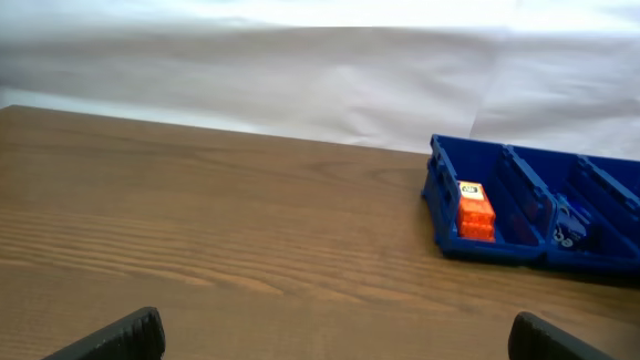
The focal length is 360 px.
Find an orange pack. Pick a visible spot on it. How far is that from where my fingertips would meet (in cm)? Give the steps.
Where the fingertips would meet: at (329, 333), depth ~ 9.6 cm
Orange pack: at (475, 212), depth ~ 39.4 cm
Forward = object depth - fingertip depth = 39.4 - 9.6 = 29.8 cm
Right of the fingertips ~ 16.1 cm
Down from the fingertips ~ -2.3 cm
Straight-line distance = sqrt(forward**2 + right**2 + down**2) = sqrt(29.8**2 + 16.1**2 + (-2.3)**2) = 33.9 cm
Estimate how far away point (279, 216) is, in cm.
42.3
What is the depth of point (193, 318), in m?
0.290
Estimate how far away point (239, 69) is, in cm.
56.7
